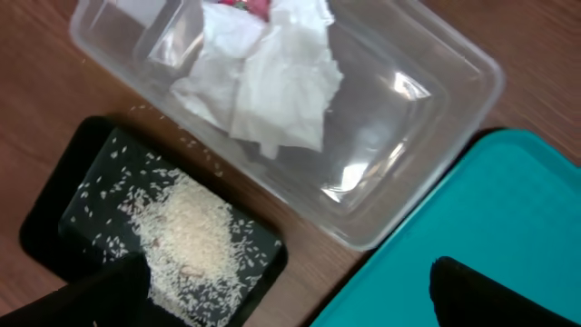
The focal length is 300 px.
> how far do the fingers have to go forward to get to the teal tray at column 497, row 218
Give it in centimetres.
20.3
> lateral delta fingertips to the teal tray
Give it in centimetres. Use signs: + is right.
23.5
